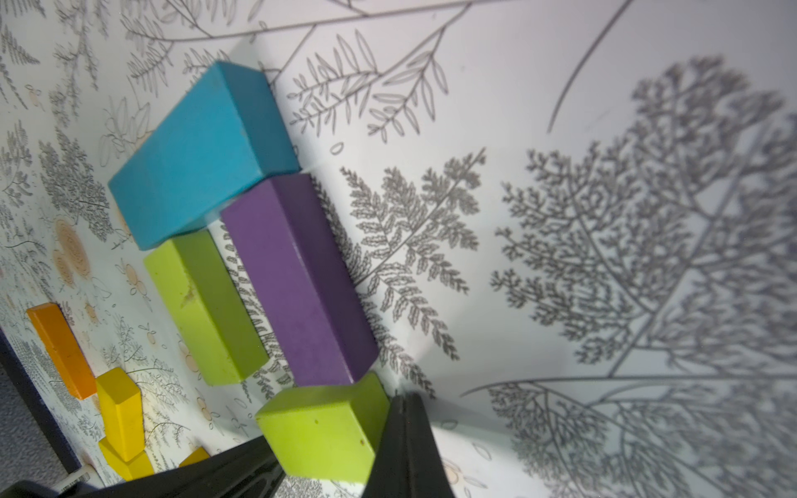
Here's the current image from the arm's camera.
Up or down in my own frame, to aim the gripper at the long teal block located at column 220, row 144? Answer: In the gripper's frame, pointing straight at the long teal block located at column 220, row 144 requires the gripper to move up.
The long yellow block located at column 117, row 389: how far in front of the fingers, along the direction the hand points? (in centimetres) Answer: 8.0cm ahead.
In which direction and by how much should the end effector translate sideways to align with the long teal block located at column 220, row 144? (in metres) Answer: Approximately 0.052m left.
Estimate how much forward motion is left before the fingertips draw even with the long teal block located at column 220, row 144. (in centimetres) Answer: About 1.9cm.
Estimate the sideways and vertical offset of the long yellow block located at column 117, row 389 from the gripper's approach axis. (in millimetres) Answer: To center the long yellow block located at column 117, row 389 on the tool axis, the gripper moves 216mm left and 93mm down.
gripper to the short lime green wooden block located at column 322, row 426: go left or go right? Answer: I'm going with left.
